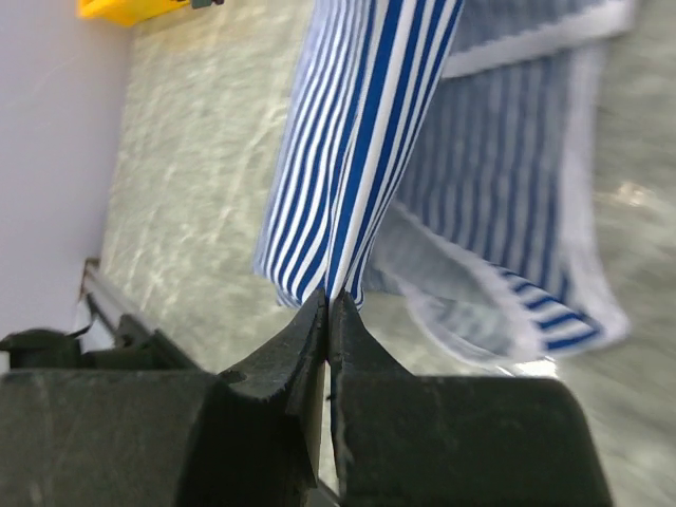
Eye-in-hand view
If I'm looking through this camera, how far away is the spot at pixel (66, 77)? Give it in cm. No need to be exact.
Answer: The depth is 57 centimetres.
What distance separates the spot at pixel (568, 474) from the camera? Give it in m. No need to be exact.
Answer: Close to 0.03 metres.
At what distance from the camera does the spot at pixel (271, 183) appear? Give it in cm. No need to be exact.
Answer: Roughly 34 centimetres from the viewpoint.
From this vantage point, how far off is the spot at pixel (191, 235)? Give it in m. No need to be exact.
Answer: About 0.43 metres.
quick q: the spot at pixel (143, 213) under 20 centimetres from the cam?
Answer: no
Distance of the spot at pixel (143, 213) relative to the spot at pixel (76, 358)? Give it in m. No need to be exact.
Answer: 0.19 metres or so.
